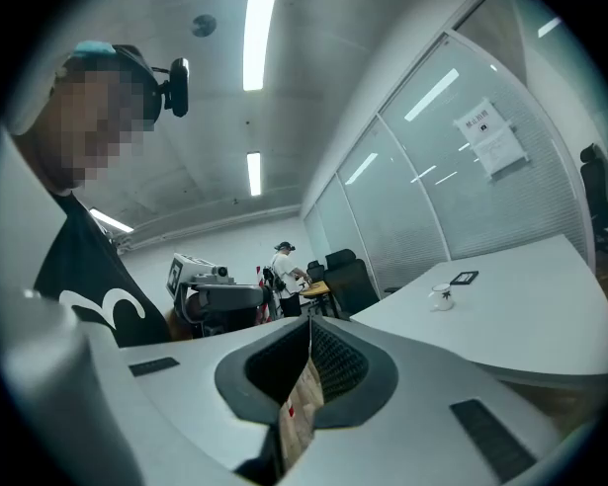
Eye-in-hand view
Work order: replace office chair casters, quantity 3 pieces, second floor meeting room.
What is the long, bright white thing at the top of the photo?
It is a ceiling light.

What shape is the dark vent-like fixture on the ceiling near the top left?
It is round.

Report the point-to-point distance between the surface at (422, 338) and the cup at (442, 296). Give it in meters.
approx. 0.19 m

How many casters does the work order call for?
The work order calls for 3 pieces.

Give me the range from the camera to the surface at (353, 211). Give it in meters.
approx. 2.13 m

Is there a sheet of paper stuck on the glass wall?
Yes, a sheet of paper is stuck on the glass wall.

